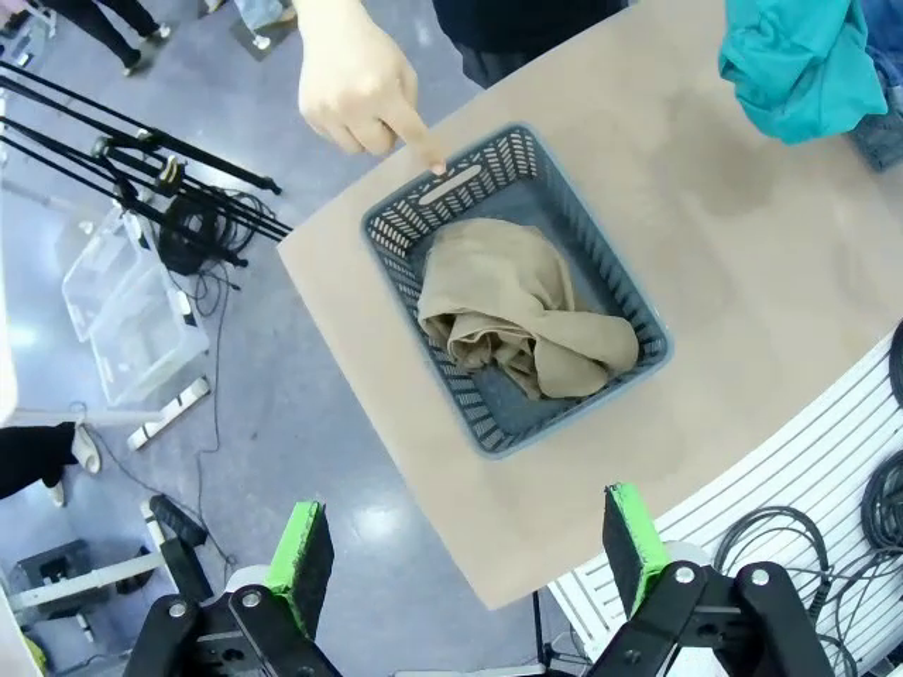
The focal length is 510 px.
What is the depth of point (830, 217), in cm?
53.5
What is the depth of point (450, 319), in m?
0.575
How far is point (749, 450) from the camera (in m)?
0.543
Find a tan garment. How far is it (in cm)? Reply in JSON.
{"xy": [497, 302], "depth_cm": 45.3}
